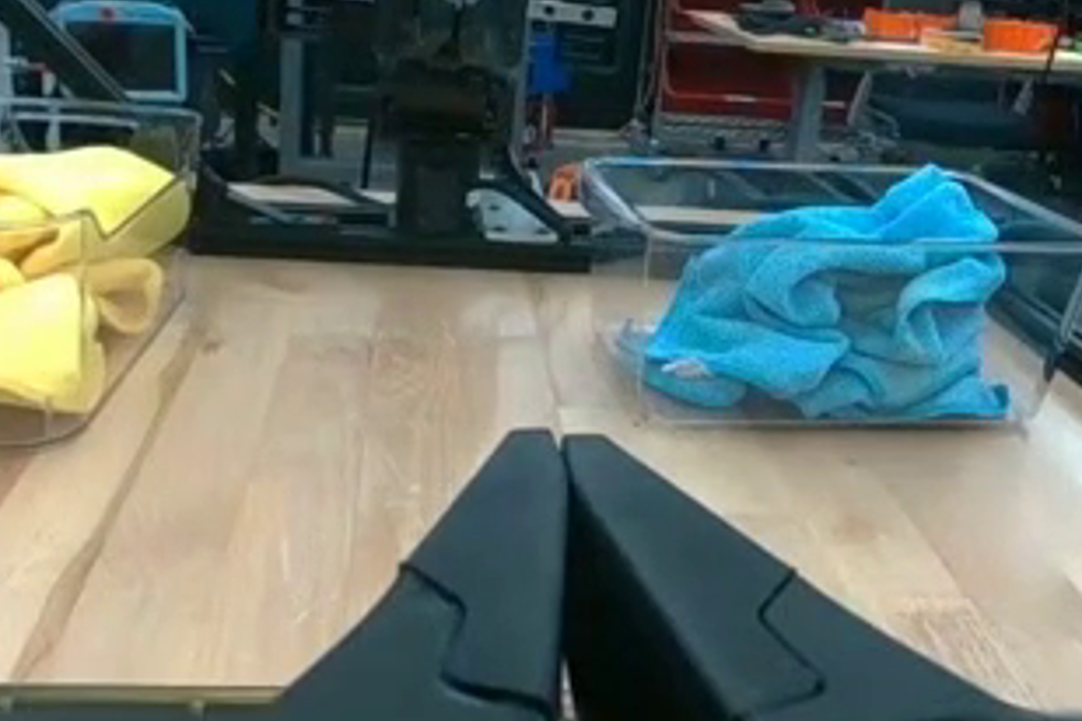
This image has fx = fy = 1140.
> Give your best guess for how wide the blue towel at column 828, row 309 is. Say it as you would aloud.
fifteen centimetres
